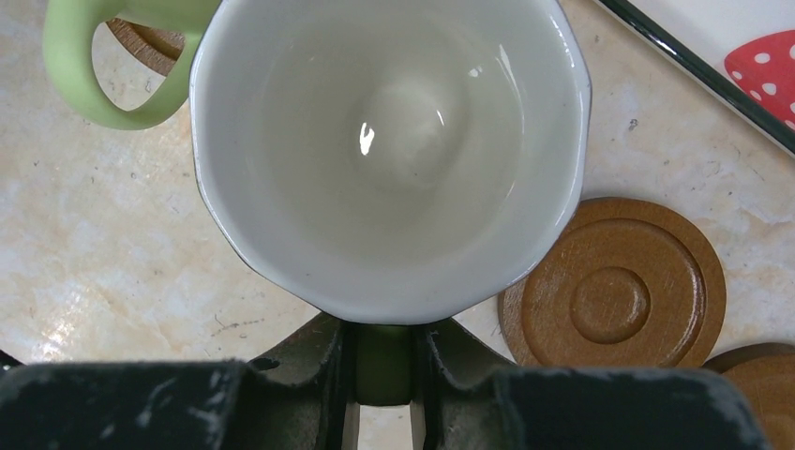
[request] What's the along-axis gap between the gripper tips and the strawberry-print tray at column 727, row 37 (mm)? Digits only.
[reply] 105
[request] How far left/right must the TCP travel to sit in line with the coaster at column 617, row 304 (mm)? Digits only. Count right as positive.
[reply] +115
[request] Say whether the strawberry-print tray is left of the gripper. Answer yes or no.
[reply] no
[request] In 3D, how far are the fingertips from the pale yellow-green cup (mm)? Digits only.
[reply] 112
[request] Would a 8.7mm advance of the TCP along its approach vector fall short of the coaster at column 617, row 304? Answer yes or no.
[reply] yes
